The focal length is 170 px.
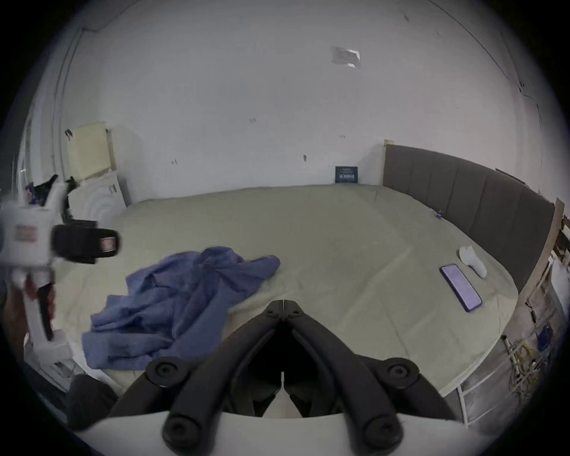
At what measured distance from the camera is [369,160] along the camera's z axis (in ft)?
3.560

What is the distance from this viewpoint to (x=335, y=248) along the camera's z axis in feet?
1.533

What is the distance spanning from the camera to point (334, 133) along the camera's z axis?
1.003m

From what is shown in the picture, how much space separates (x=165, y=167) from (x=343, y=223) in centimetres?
131.4

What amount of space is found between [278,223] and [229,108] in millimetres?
895

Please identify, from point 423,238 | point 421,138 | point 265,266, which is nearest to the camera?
point 265,266

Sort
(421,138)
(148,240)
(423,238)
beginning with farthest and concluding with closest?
1. (421,138)
2. (148,240)
3. (423,238)

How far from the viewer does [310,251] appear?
1.519 feet

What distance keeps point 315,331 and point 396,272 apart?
39.4 cm

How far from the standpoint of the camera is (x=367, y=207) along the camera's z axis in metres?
0.700

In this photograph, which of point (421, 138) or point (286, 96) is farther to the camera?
point (421, 138)

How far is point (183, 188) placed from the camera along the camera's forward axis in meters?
1.133

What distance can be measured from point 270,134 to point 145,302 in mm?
1097

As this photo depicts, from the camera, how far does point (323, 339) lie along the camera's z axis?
0.065m

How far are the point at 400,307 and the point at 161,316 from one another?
47.5 cm

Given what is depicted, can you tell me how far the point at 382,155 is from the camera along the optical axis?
104.6cm

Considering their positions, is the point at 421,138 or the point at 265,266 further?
the point at 421,138

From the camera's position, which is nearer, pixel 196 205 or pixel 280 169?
pixel 196 205

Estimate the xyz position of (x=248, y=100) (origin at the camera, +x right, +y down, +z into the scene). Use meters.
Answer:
(-0.235, -0.834, 0.881)

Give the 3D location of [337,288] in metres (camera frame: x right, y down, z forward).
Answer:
(0.115, 0.131, 0.344)

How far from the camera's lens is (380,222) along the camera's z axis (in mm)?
574

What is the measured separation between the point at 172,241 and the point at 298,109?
104.1 centimetres

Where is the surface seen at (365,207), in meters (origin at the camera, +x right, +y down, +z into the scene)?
(0.368, -0.097, 0.709)
